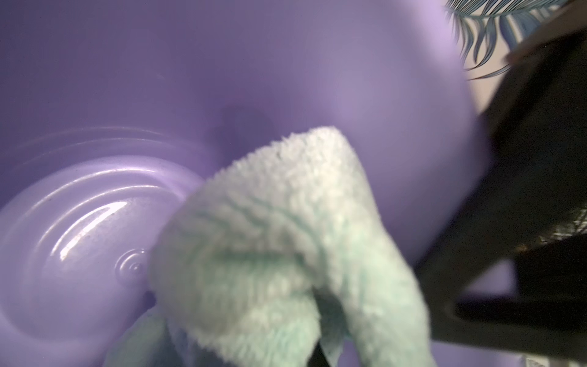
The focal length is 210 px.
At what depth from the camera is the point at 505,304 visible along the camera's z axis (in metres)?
0.062

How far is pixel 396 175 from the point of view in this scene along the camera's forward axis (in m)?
0.060

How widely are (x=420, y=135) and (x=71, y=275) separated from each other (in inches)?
6.01

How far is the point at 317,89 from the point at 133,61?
2.22 inches

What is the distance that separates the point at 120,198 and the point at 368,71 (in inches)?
4.89

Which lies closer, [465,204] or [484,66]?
[465,204]

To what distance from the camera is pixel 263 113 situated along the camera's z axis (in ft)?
0.216

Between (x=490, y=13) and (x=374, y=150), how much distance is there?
1.937 feet

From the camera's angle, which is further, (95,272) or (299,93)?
(95,272)

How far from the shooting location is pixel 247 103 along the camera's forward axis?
0.066m

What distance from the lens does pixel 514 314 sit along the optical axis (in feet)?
0.197

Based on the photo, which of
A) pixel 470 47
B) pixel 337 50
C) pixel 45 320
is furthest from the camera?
pixel 470 47

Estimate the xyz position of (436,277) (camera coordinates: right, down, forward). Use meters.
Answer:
(0.047, 0.028, 0.063)

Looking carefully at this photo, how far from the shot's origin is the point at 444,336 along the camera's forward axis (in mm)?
69

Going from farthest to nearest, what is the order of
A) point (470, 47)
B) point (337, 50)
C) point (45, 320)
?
point (470, 47)
point (45, 320)
point (337, 50)

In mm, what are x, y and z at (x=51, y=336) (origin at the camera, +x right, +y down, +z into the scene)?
(-102, 64, 89)

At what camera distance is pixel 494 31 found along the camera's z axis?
413 millimetres

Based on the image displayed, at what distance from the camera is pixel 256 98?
0.210 feet

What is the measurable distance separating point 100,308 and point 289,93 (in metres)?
0.127

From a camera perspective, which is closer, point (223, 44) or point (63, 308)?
point (223, 44)

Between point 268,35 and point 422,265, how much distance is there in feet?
0.255

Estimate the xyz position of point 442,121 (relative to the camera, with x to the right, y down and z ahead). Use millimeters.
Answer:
(41, -14, 53)

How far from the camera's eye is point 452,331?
67 millimetres
